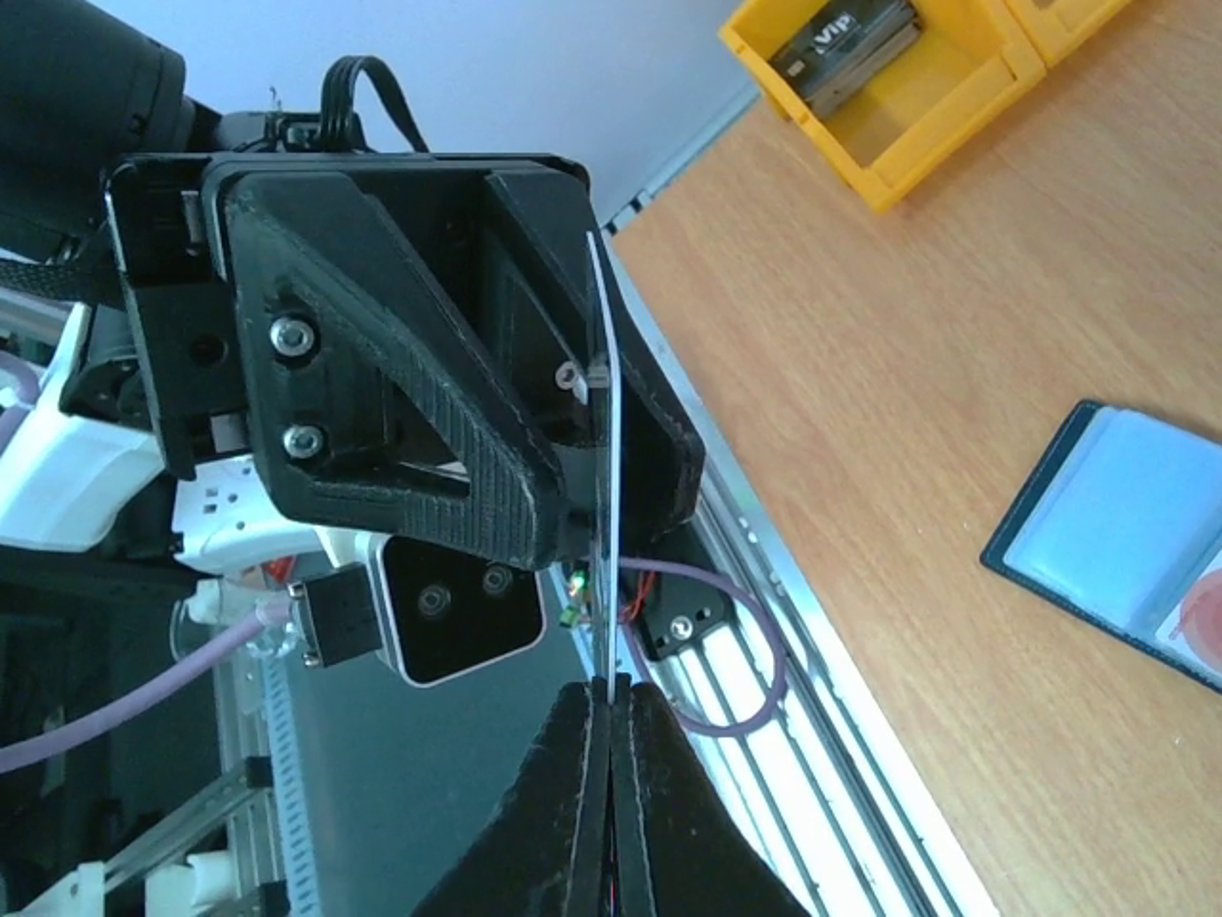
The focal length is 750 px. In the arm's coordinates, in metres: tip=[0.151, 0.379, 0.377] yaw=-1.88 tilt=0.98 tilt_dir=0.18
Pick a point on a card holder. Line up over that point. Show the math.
Card holder: pixel (1110, 533)
Where the gripper would land: (1028, 739)
Offset right in the picture ≈ 0.055 m
Offset up in the picture ≈ 0.093 m
Picture right, in the arm's axes = (cos(yaw), sin(yaw)) = (cos(-1.88), sin(-1.88)) = (-0.304, -0.953)
Picture up, in the arm's axes = (-sin(yaw), cos(yaw)) = (0.953, -0.304)
Move = offset right * picture right + offset up * picture up = 0.055 * (-0.304, -0.953) + 0.093 * (0.953, -0.304) = (0.072, -0.081) m
Goal = tip + move = (0.151, 0.379) + (0.072, -0.081) = (0.223, 0.298) m
Distance to move = sqrt(0.072^2 + (-0.081)^2) = 0.108 m
Lined up to begin with (within 0.02 m)? 0.108 >= 0.02, so no
